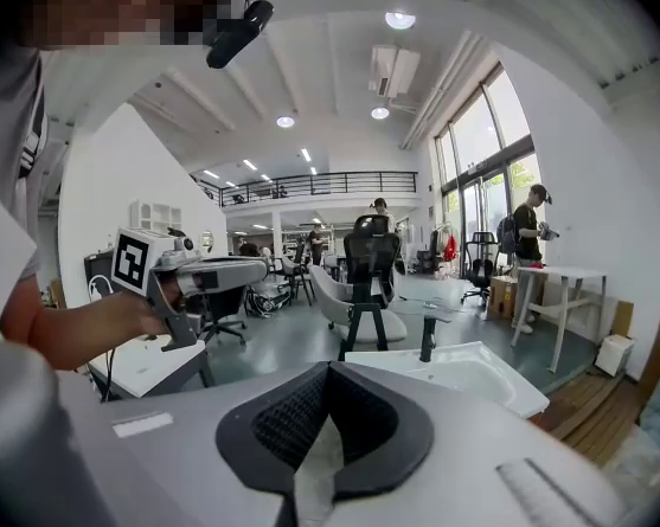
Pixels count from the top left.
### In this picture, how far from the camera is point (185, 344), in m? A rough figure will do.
It's 0.2 m away.

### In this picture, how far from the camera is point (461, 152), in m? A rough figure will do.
It's 3.6 m away.

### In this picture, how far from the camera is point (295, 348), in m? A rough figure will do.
It's 1.6 m away.

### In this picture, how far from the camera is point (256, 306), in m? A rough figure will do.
It's 2.3 m away.

